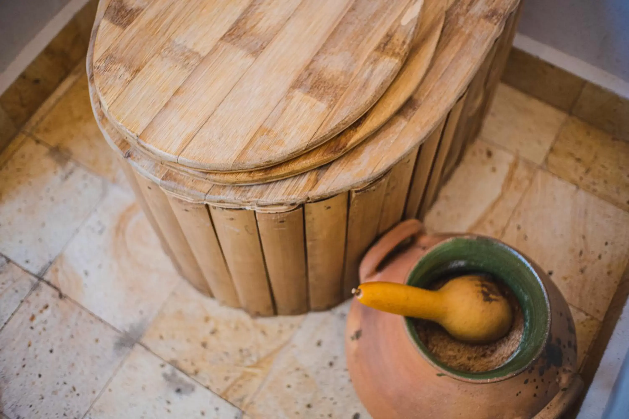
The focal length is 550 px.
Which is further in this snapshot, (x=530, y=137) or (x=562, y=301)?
(x=530, y=137)

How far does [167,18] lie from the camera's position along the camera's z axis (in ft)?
3.02

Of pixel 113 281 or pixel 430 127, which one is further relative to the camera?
pixel 113 281

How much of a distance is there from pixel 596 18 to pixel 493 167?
16.9 inches

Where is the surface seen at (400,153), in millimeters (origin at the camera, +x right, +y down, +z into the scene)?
(136, -88, 862)

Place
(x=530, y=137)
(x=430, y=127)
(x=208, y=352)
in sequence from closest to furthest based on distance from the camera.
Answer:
(x=430, y=127) < (x=208, y=352) < (x=530, y=137)

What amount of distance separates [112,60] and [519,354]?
80 centimetres

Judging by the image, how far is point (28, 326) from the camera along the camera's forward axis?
1316mm

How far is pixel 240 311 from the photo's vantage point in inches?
52.4

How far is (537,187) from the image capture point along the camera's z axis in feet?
4.77

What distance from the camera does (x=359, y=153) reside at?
2.84 ft

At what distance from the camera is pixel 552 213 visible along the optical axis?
56.0 inches

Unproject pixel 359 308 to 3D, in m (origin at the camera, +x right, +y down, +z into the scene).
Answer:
(0.09, 0.19, 1.07)

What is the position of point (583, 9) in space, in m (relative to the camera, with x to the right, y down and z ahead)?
(0.65, -0.49, 1.33)

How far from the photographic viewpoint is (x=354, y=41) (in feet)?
2.94

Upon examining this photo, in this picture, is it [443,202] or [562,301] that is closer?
[562,301]

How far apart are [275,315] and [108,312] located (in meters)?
0.40

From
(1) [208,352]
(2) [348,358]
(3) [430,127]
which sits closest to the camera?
(3) [430,127]

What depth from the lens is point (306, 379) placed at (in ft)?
4.13

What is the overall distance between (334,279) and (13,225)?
2.87 feet

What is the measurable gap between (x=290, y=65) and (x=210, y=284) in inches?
22.2

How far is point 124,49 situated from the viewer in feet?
2.93

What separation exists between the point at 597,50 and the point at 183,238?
1122mm
